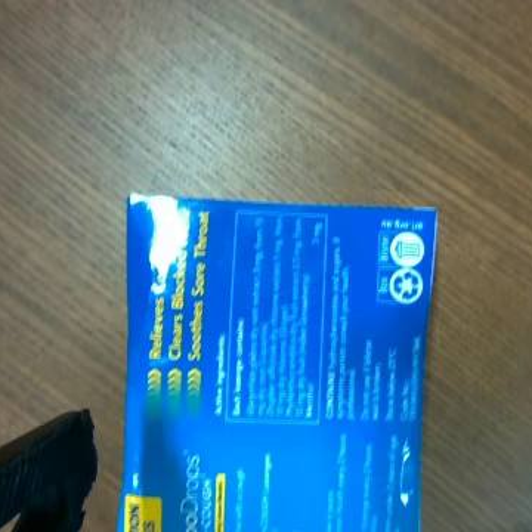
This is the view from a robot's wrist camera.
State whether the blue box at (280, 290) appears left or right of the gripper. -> left
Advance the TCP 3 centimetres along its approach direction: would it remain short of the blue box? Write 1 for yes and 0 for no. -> 1
